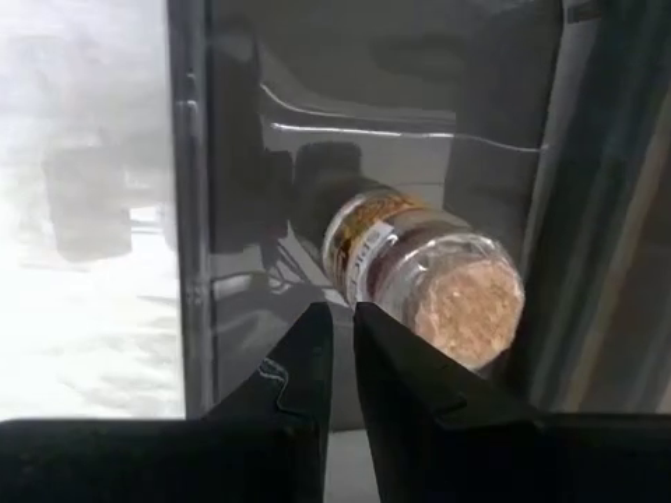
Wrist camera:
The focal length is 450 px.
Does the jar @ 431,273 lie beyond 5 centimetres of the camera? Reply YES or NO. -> YES
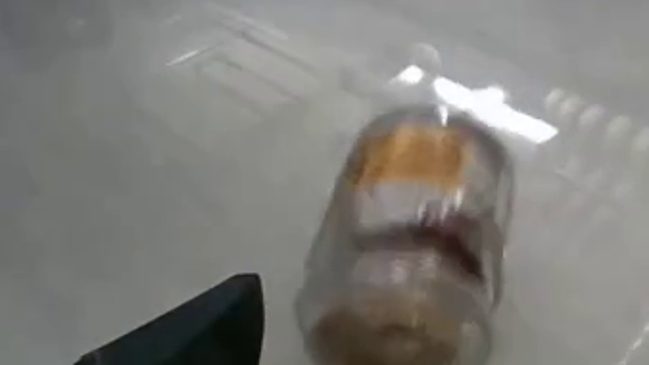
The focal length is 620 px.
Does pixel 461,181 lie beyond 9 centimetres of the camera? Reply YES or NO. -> YES
